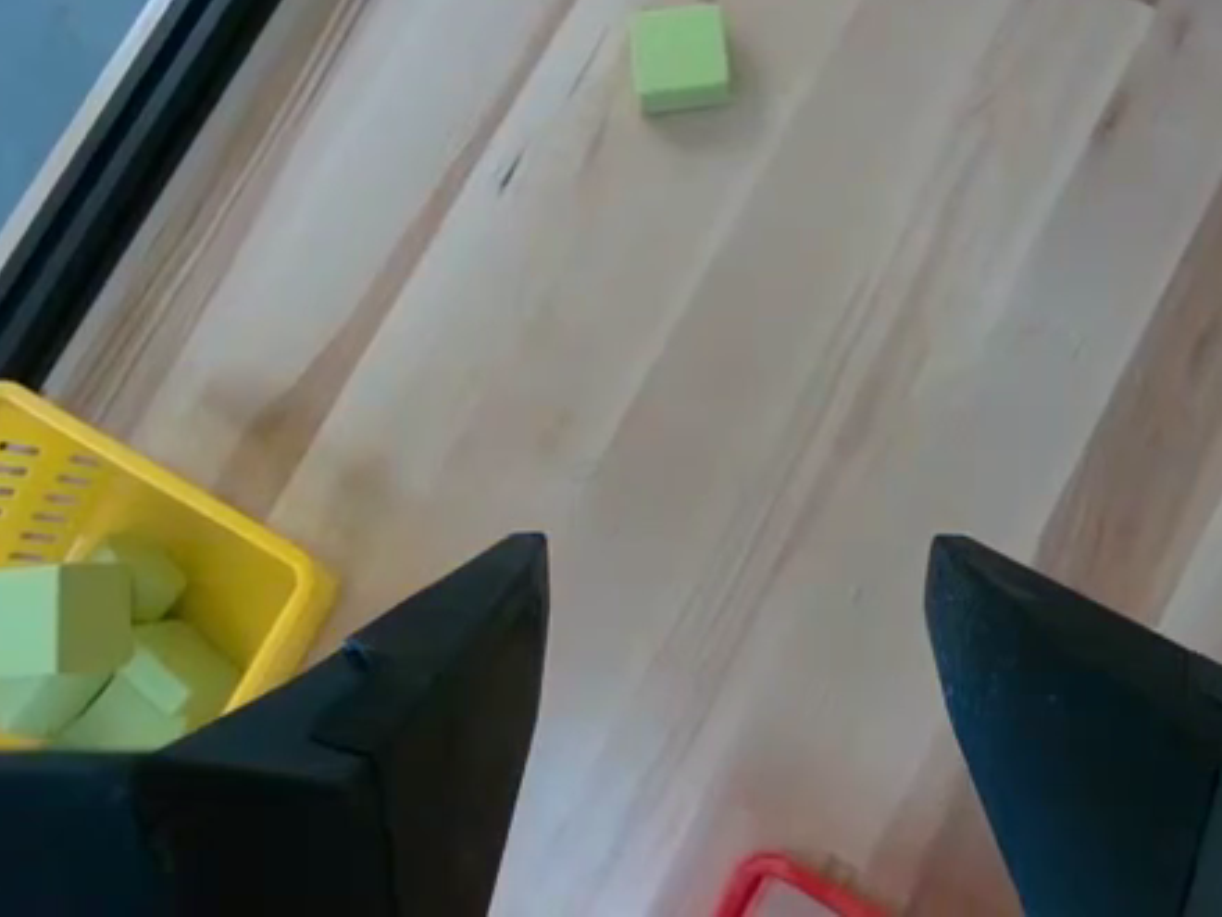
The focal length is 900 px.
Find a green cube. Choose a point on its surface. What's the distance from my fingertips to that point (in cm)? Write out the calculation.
Where the fingertips would meet: pixel (753, 582), depth ≈ 11.0 cm
Green cube: pixel (679, 56), depth ≈ 29.8 cm
Forward = object depth - fingertip depth = 29.8 - 11.0 = 18.8 cm
Right of the fingertips ≈ -0.7 cm
Down from the fingertips ≈ -14.1 cm
Distance = √(forward² + right² + down²) = √(18.8² + (-0.7)² + (-14.1)²) = 23.5 cm
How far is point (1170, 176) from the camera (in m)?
0.298
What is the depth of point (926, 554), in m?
0.287
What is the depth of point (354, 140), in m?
0.317
